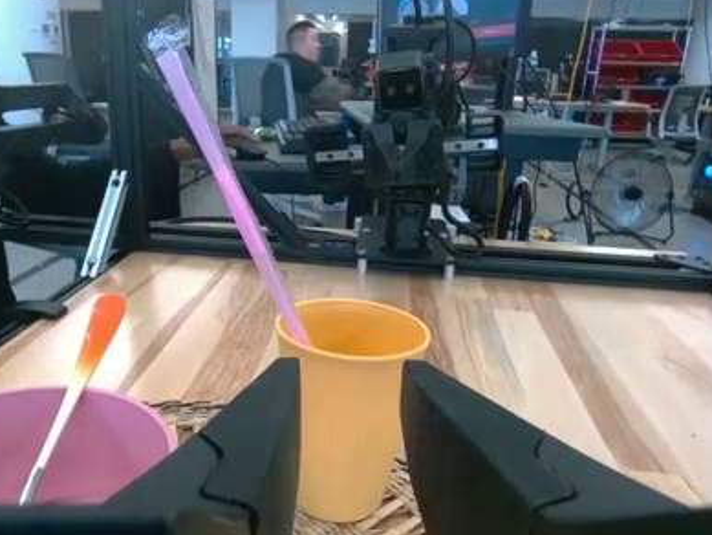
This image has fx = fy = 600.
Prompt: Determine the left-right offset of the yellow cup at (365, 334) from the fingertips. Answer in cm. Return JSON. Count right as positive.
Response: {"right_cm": 2.5}

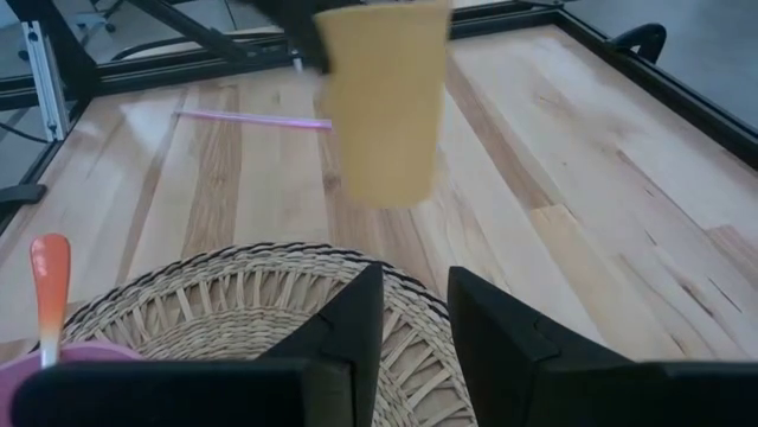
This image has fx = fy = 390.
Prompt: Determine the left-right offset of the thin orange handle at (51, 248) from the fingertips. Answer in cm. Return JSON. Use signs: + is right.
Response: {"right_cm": -18.7}

